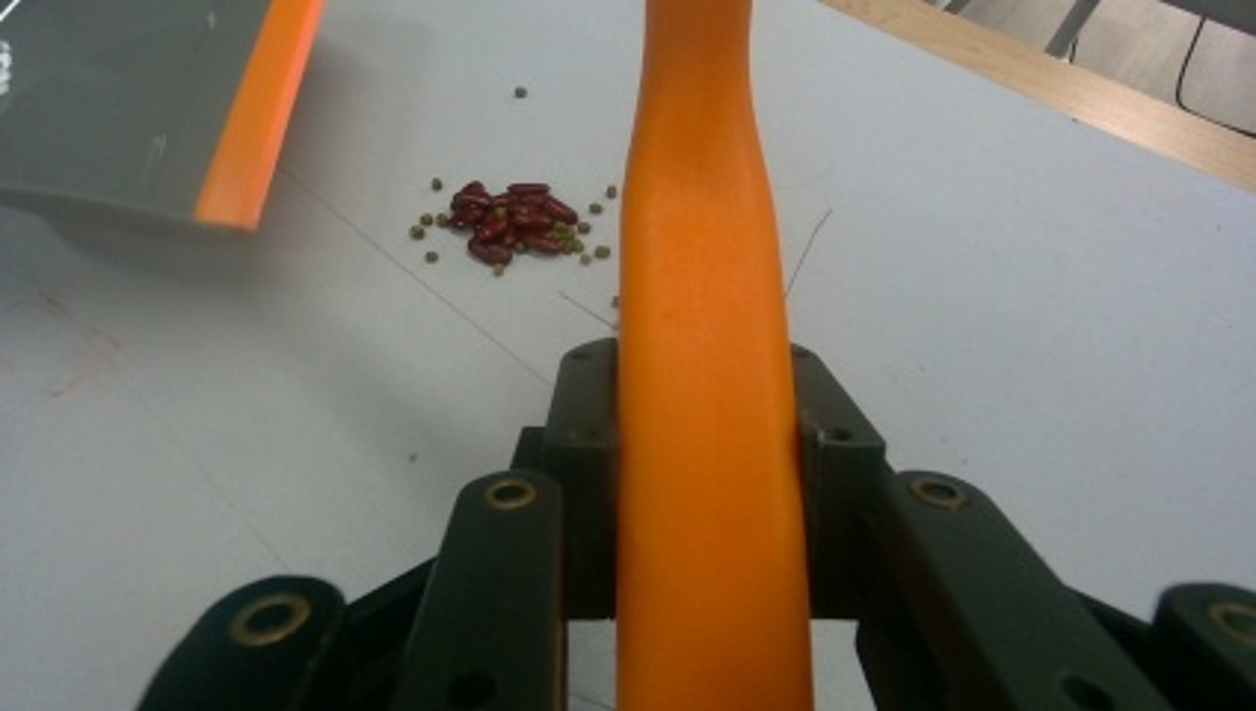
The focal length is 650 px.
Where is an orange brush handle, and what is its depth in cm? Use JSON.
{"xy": [712, 555], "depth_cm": 7.4}
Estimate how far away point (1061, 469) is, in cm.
21.5
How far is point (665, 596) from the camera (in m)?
0.073
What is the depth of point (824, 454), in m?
0.076
